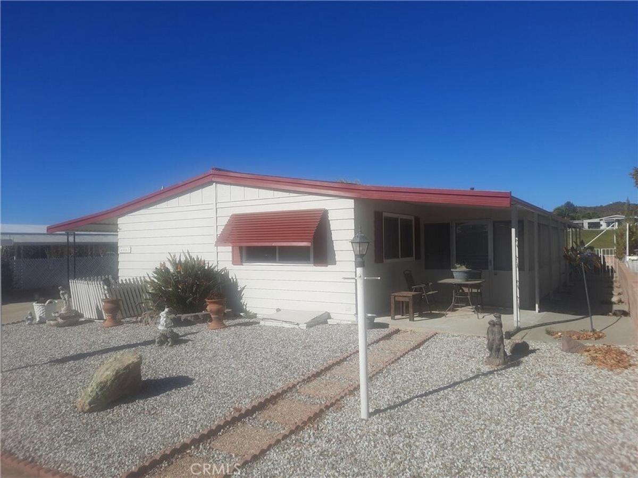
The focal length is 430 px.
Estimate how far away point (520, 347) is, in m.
6.01
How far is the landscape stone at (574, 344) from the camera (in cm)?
591.0
